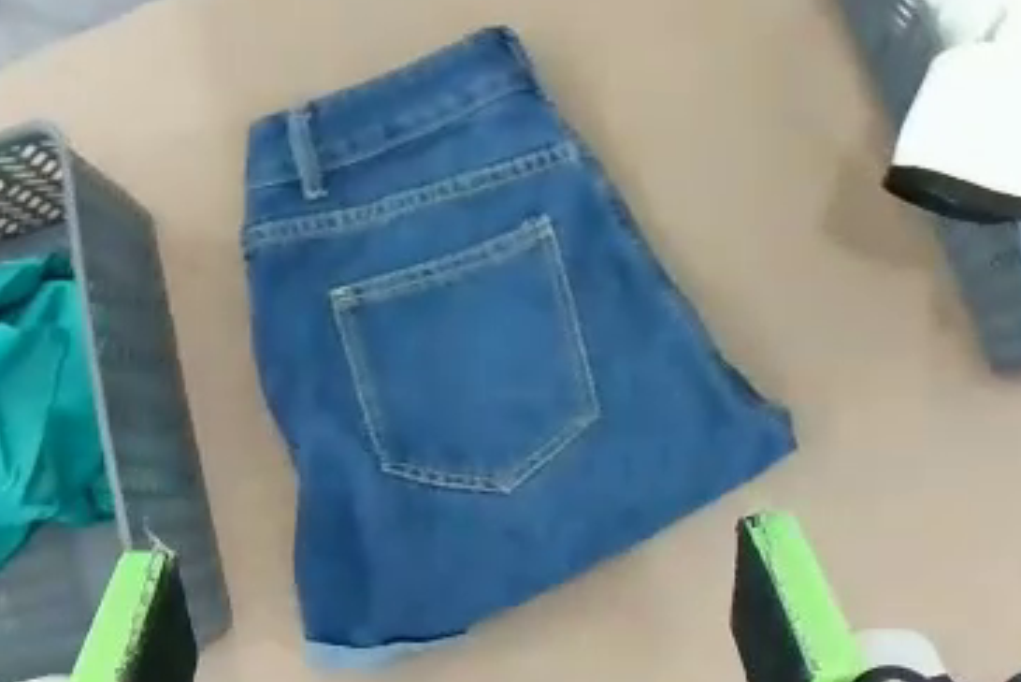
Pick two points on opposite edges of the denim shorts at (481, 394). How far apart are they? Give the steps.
True size ≈ 29.5 cm
Opposite edges: (332, 97), (571, 574)
Size in pixels = √((571 - 332)² + (574 - 97)²) = 534 px
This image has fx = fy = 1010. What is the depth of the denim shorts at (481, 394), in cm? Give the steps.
Distance from the camera = focal length · true size / size in pixels = 1010 · 29.5 / 534 = 55.8 cm
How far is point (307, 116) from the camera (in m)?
0.576
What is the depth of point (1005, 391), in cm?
50.7
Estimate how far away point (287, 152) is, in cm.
57.4
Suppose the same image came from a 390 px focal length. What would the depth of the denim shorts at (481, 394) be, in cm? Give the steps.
Distance from the camera = focal length · true size / size in pixels = 390 · 29.5 / 534 = 21.5 cm
